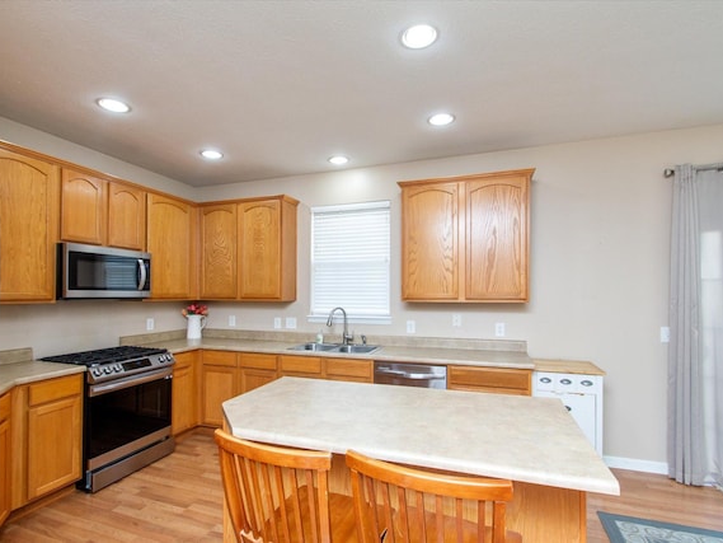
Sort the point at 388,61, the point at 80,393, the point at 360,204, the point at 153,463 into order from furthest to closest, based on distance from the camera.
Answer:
the point at 360,204 > the point at 153,463 > the point at 80,393 > the point at 388,61

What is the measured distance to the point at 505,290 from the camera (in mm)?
3188

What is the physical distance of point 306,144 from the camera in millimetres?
3252

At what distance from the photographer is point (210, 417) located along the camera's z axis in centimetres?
370

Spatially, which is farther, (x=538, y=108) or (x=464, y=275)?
(x=464, y=275)

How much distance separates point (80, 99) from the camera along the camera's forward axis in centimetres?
239

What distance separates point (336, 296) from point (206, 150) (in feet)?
6.15

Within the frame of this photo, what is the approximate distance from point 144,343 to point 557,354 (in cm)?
383

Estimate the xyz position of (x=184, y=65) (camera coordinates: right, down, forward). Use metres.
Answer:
(-0.97, -1.13, 2.06)

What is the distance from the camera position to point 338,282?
404 centimetres

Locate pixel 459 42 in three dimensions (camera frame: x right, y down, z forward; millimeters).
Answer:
(480, -1131, 1917)

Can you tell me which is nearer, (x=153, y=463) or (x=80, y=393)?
(x=80, y=393)

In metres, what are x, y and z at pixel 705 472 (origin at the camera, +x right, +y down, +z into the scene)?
(2.47, 1.44, 2.87)

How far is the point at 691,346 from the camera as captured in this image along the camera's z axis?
291 centimetres

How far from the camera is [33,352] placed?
2780 millimetres

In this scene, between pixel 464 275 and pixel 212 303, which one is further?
pixel 212 303

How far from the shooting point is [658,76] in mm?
2286

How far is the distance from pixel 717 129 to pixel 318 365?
11.9 ft

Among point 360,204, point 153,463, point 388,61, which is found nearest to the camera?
point 388,61

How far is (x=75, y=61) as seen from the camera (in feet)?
6.53

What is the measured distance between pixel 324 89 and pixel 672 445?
3558 mm

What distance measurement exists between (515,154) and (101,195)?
351 cm

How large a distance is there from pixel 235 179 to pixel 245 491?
12.3ft
